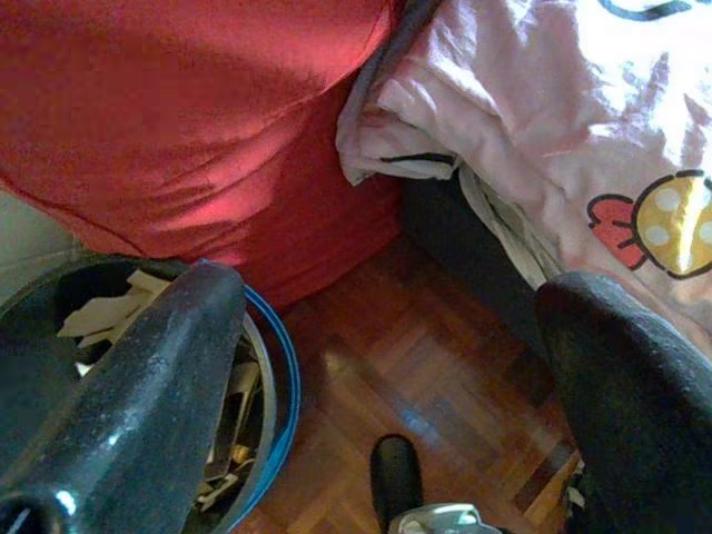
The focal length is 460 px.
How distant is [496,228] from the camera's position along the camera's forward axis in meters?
0.462

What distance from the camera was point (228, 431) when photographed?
18.52 inches

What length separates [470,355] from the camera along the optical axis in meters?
0.694

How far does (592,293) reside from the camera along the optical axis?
0.086m

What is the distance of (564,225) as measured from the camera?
35.1 centimetres

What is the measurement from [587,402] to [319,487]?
63.7 centimetres

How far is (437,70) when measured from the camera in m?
0.349

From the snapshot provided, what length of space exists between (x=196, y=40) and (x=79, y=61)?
54 mm

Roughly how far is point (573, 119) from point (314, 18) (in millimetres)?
192

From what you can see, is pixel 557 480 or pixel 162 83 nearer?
pixel 162 83

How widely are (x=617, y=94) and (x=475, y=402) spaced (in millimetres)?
490

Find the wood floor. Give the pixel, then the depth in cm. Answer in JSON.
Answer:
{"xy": [412, 378], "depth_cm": 68.6}

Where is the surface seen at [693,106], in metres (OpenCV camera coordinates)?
(0.226, -0.107, 0.294)

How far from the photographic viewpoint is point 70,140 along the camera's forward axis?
23.0 cm

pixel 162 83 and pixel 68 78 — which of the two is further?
pixel 162 83

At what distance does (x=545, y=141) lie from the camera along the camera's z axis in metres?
0.333

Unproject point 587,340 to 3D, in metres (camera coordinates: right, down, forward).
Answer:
(0.043, 0.014, 0.081)

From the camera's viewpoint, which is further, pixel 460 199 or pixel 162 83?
pixel 460 199
